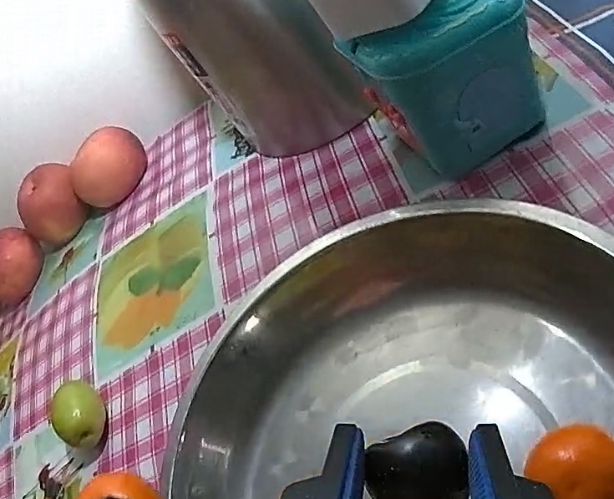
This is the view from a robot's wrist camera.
- the spot at pixel x=216, y=498 depth (from camera) (centimeters): 21.6
- est. distance the spot at pixel x=153, y=153 to the spot at pixel x=396, y=360 (centimeters): 34.9
- depth of the spot at pixel x=572, y=21 (centimeters): 29.2
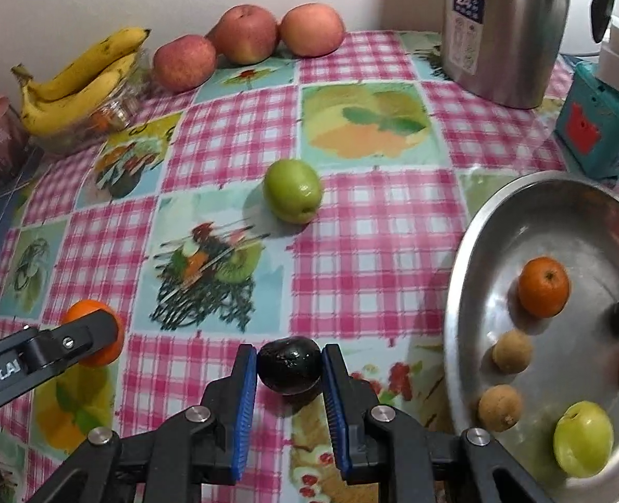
- the spot at pixel x=533, y=103 depth (from camera) (centimeters): 24.3
- est. distance the spot at pixel x=426, y=44 to the spot at pixel x=211, y=404 (centimeters): 42.0
- depth of the spot at pixel x=115, y=476 (centimeters): 4.8
